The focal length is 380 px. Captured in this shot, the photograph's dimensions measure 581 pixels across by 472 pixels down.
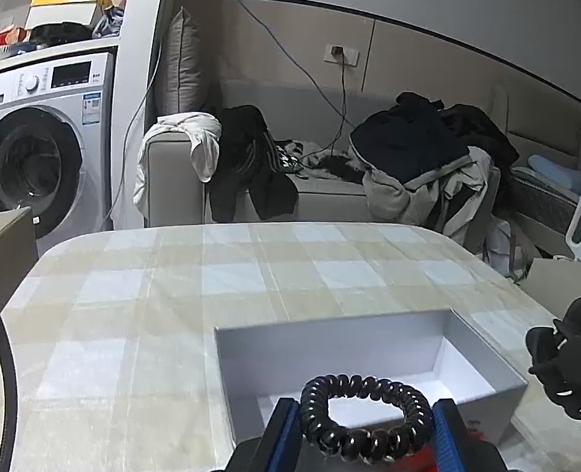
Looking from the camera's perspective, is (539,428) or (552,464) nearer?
(552,464)

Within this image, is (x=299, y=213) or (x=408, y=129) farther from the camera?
(x=408, y=129)

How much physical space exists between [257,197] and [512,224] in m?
1.292

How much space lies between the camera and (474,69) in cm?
197.2

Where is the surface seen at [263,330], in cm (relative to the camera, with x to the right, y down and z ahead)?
(-1.8, 5.9, 23.8)

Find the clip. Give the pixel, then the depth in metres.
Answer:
[545,353], 0.124 metres

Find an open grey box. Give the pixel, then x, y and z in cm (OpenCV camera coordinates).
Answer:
(359, 351), at (4.9, 8.4, 26.4)

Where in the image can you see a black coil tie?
(365,418)

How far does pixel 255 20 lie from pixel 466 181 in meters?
1.267

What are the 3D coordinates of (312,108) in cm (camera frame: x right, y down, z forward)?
(8.4, -60.8, 172.3)

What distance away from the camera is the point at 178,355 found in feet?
0.988

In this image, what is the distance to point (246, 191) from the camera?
47.35 inches

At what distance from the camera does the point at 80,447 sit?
199 millimetres

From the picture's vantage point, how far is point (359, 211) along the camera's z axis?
129.8 centimetres

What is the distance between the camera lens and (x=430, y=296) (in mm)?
429

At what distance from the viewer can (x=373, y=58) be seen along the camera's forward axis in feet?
6.090

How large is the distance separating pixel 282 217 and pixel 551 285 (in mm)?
896

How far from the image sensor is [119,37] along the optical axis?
1121mm

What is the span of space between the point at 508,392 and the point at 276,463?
6.90 inches

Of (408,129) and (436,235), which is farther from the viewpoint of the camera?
(408,129)
